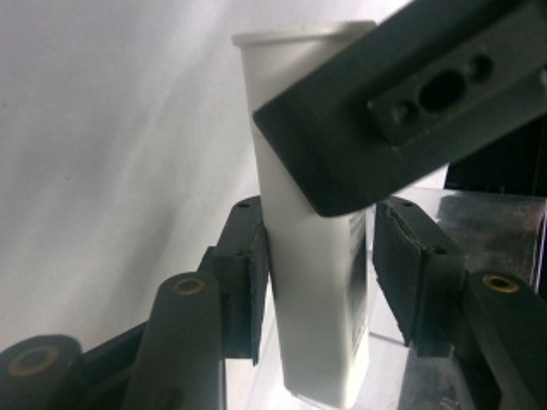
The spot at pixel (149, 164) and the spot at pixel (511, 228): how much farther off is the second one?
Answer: 8.4 centimeters.
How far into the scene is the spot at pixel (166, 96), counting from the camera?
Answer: 11.2 centimeters.
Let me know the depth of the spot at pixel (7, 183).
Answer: 8.2 centimeters.
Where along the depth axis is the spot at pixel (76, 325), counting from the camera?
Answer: 9.8 centimeters.
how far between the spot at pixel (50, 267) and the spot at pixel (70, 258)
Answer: 0.5 centimeters.
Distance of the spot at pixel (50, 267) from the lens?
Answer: 9.1 centimeters.
